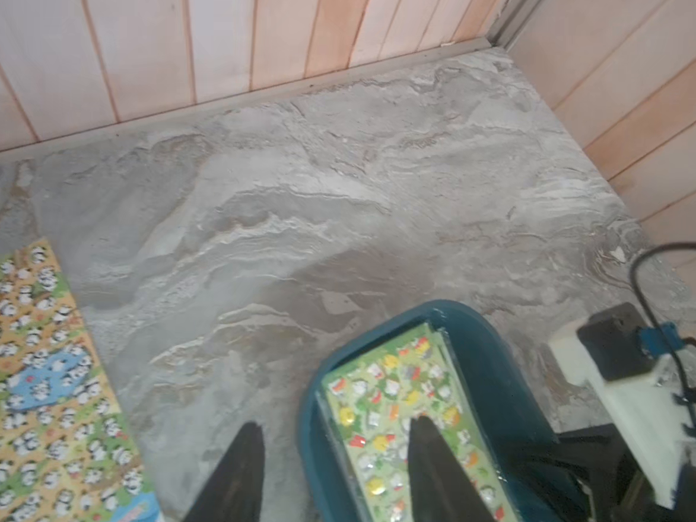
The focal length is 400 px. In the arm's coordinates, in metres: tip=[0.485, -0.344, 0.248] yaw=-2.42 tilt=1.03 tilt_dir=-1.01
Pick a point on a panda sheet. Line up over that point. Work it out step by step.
Panda sheet: pixel (18, 388)
Spot straight below the gripper: (254, 453)
Offset right in the picture ≈ -0.160 m
Offset up in the picture ≈ 0.035 m
Picture right, in the arm's axes = (cos(yaw), sin(yaw)) = (cos(-2.42), sin(-2.42)) = (-0.751, -0.661)
Picture up, in the arm's axes = (-sin(yaw), cos(yaw)) = (0.661, -0.751)
Move = offset right × picture right + offset up × picture up = -0.160 × (-0.751, -0.661) + 0.035 × (0.661, -0.751) = (0.143, 0.079) m
Goal = tip + move = (0.485, -0.344) + (0.143, 0.079) = (0.628, -0.265) m
Length of the move = √(0.143² + 0.079²) = 0.163 m
Lined up before the move (within 0.02 m)? 0.163 ≥ 0.02, so no
